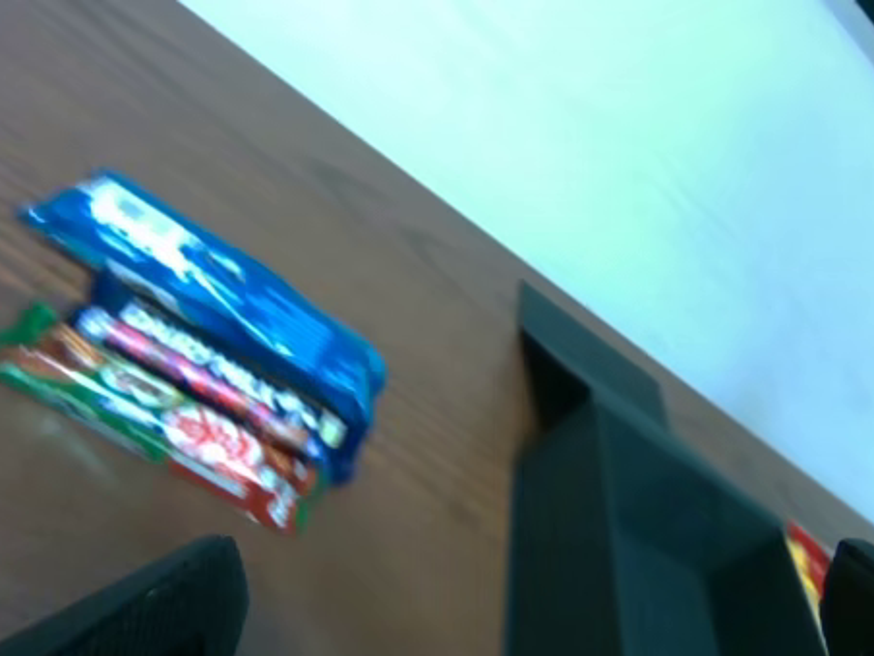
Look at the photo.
**Based on the wrist camera, what up or down move of the end effector aligns it with the blue packet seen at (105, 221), in inches? Digits only. Use signs: + is up.**
0.1

**The blue packet — left of the gripper or not? Yes or no?**
yes

**Would the blue packet remain out ahead of the end effector after it moves 20 inches forward? Yes or no?**
no

